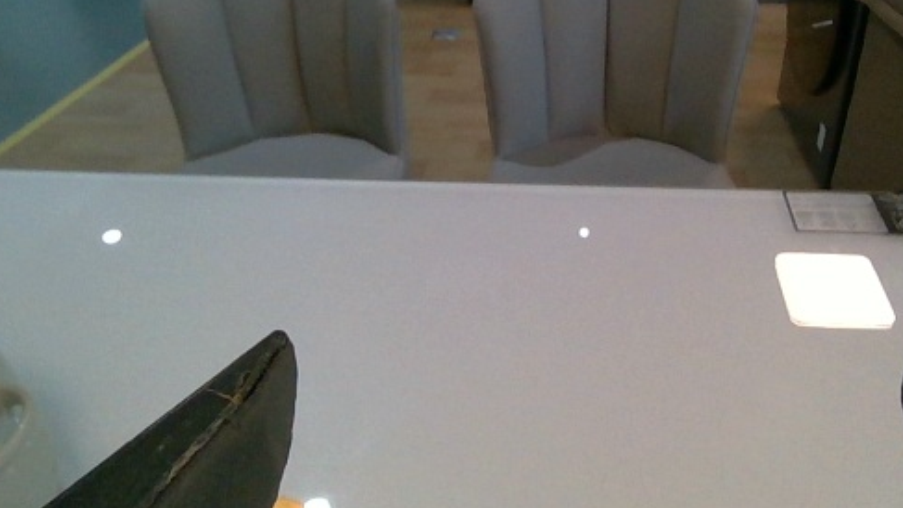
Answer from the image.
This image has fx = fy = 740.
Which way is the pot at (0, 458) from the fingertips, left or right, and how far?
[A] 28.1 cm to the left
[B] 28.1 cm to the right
A
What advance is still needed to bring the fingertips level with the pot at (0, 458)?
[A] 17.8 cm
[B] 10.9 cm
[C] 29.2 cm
A
